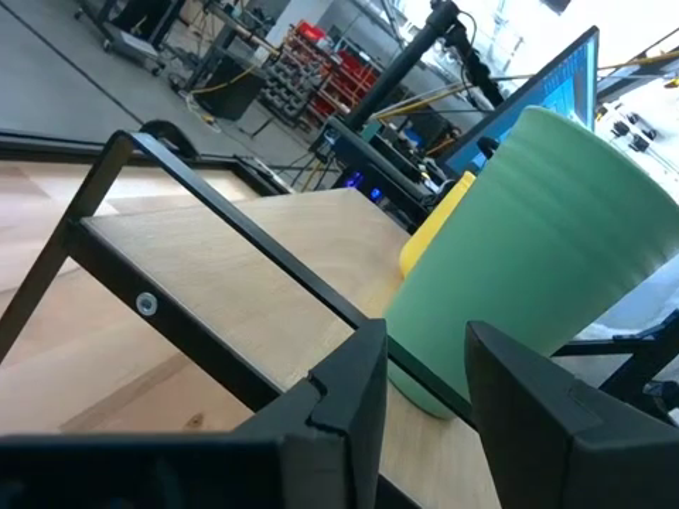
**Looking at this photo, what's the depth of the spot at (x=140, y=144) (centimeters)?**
15.6

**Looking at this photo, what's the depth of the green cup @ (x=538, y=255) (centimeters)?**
16.4

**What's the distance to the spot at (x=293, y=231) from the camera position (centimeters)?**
31.7

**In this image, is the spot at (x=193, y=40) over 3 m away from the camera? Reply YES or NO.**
YES

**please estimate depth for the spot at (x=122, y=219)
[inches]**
7.2

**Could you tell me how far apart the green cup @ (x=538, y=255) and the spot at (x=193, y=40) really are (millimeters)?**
4554

